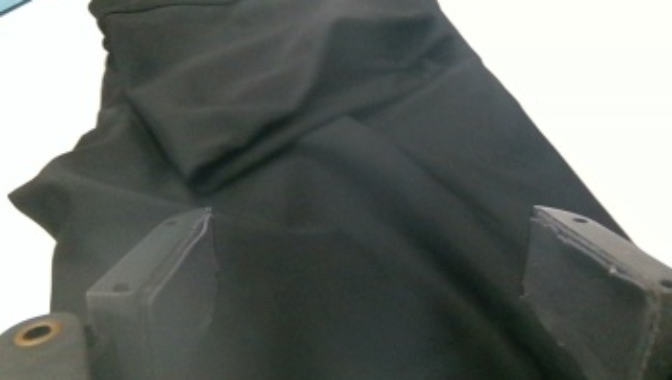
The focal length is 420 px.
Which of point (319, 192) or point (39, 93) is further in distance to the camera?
point (39, 93)

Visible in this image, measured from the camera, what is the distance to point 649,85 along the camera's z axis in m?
0.181

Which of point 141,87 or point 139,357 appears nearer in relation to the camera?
point 139,357

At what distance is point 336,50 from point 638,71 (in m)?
0.135

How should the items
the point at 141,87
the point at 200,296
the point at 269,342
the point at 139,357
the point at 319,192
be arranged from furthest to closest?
the point at 141,87 > the point at 319,192 > the point at 269,342 > the point at 200,296 > the point at 139,357

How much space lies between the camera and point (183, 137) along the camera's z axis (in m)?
0.184

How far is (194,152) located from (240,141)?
20mm

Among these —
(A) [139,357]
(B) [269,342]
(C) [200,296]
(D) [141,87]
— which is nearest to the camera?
(A) [139,357]

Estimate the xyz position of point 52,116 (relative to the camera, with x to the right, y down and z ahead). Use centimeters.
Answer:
(-15.5, -4.0, 22.6)

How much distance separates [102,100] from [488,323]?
0.217 m

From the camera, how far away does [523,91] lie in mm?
189

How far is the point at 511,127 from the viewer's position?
17.5 centimetres

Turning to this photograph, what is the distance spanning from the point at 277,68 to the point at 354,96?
0.044m

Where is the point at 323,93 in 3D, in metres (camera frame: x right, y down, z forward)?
(-0.006, -0.045, 0.198)

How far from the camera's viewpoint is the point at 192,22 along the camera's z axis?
245 millimetres

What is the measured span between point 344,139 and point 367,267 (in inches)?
2.50

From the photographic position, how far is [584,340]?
7.7 centimetres

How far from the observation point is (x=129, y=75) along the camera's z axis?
0.749ft

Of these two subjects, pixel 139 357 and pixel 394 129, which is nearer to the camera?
pixel 139 357

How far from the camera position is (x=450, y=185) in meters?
0.160

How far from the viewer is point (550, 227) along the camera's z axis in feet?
0.286

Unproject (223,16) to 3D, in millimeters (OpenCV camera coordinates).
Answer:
(-66, -102, 246)

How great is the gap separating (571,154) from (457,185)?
0.049 meters
